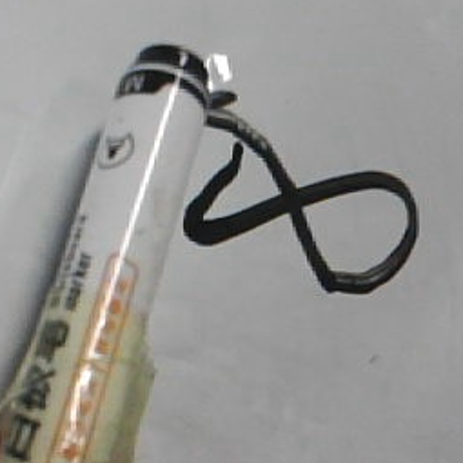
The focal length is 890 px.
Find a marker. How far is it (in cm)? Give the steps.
Location: (66, 413)
Opposite edges: (6, 410), (116, 442)
Apparent size = sqrt((116 - 6)^2 + (442 - 410)^2) = 115 px
Physical size: about 1.6 cm
Distance from the camera = focal length * physical size / apparent size = 890 * 1.6 / 115 = 12.4 cm
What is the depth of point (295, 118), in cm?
19.2
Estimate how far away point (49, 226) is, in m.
0.15
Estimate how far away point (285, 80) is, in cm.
19.1
